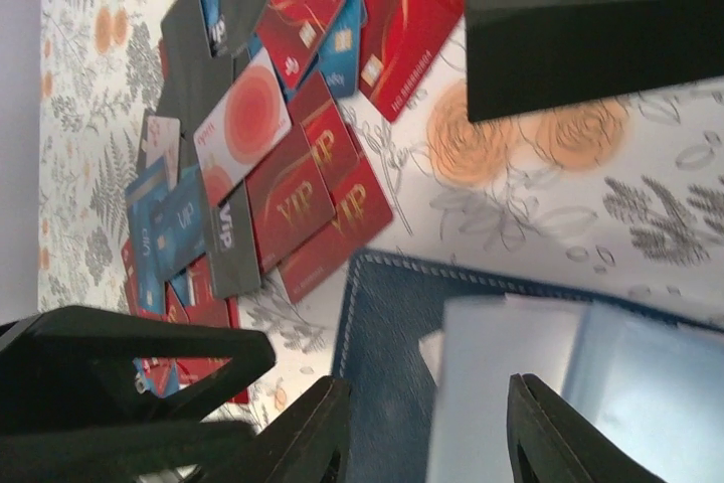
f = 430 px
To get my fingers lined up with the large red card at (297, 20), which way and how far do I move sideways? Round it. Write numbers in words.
Seven centimetres to the left.
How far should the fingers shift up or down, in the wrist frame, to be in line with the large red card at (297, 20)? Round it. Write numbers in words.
Eight centimetres up.
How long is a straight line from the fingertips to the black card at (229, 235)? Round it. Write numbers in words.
Twenty centimetres.
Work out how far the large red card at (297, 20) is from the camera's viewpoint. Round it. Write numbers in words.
Twenty-one centimetres.
